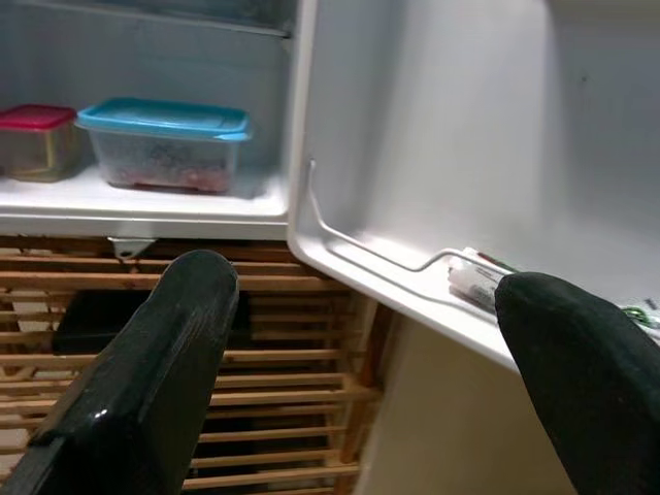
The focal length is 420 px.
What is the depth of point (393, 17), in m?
0.296
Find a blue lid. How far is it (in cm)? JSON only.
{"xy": [134, 116], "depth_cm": 46.0}
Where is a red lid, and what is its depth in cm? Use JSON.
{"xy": [26, 118], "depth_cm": 45.7}
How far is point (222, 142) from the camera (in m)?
0.460
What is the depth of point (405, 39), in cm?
30.0
